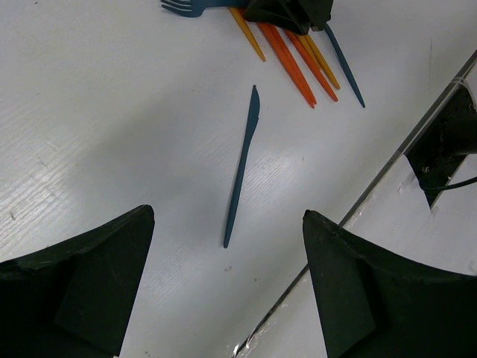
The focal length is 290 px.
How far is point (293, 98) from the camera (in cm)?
36.3
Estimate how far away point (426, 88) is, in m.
0.481
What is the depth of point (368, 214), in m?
0.426
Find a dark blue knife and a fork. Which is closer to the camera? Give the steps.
Dark blue knife: pixel (254, 110), depth ≈ 33.9 cm
Fork: pixel (188, 10), depth ≈ 29.8 cm
Depths: 29.8 < 33.9
Answer: fork
